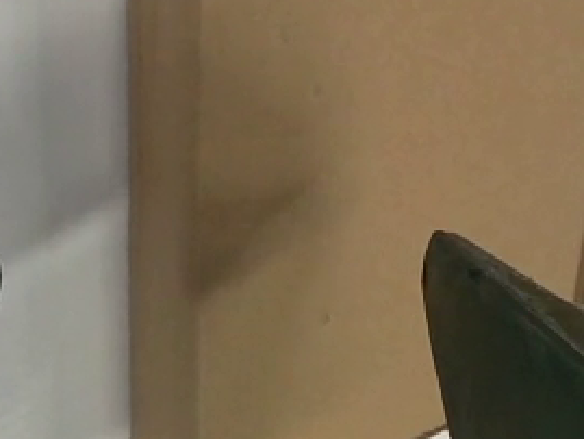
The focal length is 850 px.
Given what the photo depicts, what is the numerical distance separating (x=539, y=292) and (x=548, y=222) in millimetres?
121

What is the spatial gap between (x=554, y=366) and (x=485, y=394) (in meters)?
0.03

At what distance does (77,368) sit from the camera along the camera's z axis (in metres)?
0.19

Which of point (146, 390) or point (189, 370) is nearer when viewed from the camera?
point (189, 370)

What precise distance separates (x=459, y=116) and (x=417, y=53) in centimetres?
2.2

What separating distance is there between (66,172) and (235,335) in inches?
1.85

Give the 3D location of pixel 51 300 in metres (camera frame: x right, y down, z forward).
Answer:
(-0.050, 0.017, 0.176)

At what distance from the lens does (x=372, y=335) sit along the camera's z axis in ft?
0.64

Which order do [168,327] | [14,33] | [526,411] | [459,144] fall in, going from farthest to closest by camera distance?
[459,144] > [168,327] > [14,33] > [526,411]

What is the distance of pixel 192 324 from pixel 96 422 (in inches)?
1.85

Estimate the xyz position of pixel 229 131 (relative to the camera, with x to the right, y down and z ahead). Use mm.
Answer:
(-12, -16, 153)

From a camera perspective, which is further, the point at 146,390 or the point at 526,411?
the point at 146,390

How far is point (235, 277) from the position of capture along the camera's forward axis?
6.50 inches

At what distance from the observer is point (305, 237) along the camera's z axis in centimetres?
17.3

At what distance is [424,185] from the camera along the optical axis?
0.631 feet

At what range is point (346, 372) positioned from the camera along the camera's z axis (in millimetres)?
194

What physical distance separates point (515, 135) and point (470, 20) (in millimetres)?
36

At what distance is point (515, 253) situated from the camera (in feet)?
0.73

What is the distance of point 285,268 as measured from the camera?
6.79 inches

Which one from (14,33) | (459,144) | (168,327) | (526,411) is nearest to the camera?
(526,411)

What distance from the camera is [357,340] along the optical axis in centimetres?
19.3

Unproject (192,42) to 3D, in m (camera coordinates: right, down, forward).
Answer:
(-0.017, -0.031, 0.145)

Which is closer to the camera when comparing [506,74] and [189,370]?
[189,370]
